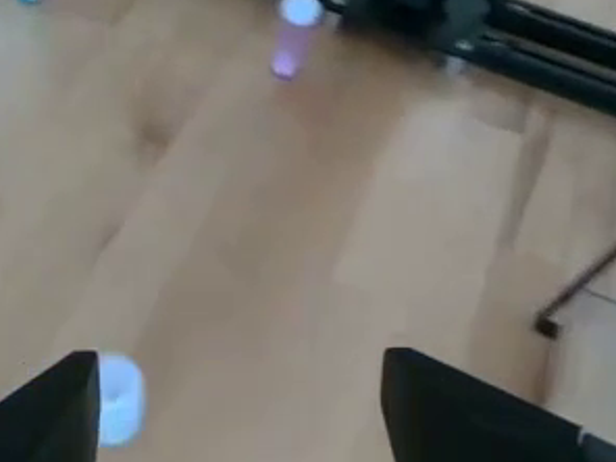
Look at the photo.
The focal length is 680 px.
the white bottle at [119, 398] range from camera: 31 centimeters
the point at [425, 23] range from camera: 58 centimeters
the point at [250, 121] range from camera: 52 centimeters
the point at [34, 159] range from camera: 45 centimeters
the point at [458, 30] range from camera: 58 centimeters
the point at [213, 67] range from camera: 54 centimeters
